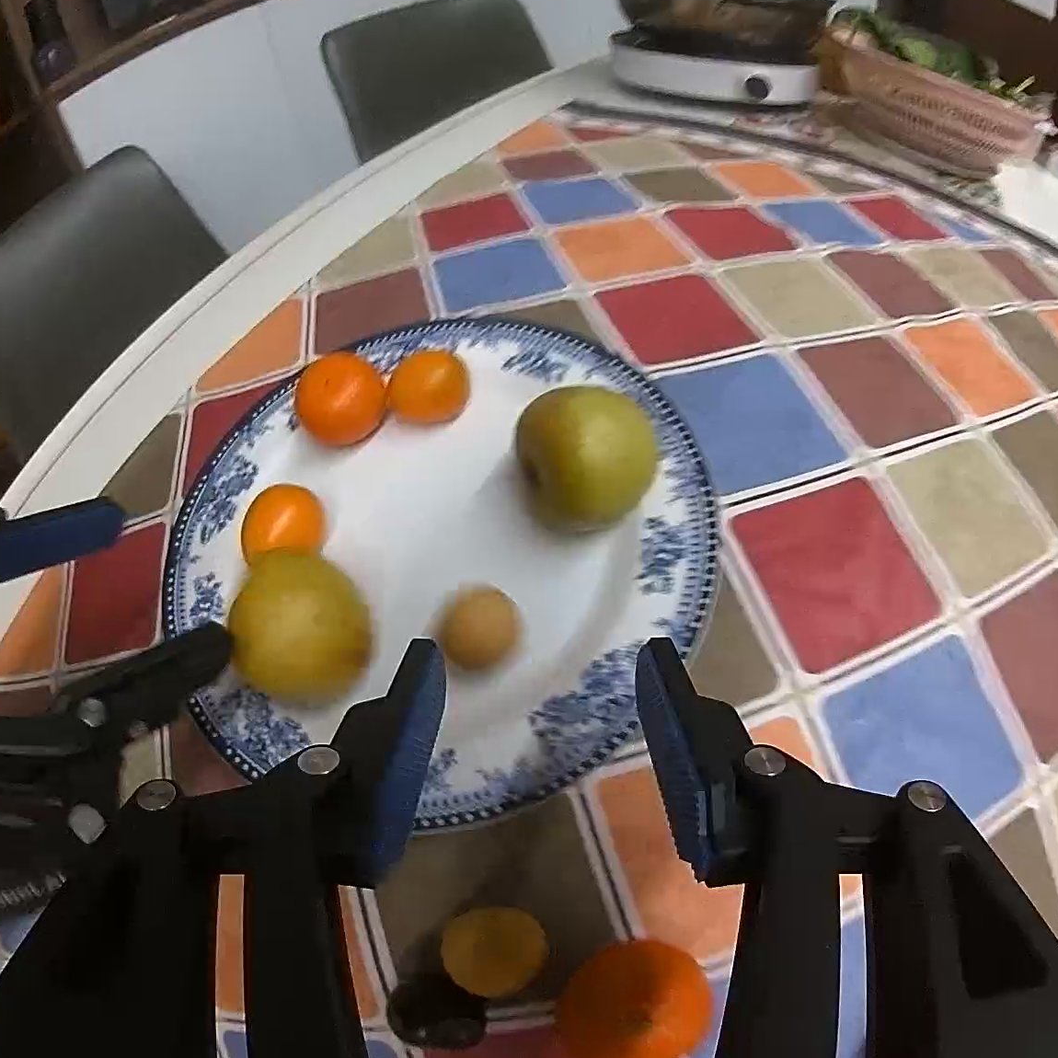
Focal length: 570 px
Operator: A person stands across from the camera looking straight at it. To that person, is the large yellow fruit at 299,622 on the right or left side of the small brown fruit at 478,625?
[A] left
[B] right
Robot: B
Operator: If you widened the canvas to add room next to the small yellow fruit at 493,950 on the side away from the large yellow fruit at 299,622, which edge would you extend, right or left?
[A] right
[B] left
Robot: A
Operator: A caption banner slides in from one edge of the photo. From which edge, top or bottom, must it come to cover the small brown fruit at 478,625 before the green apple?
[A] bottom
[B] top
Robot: A
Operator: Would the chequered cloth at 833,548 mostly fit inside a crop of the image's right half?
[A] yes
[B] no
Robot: A
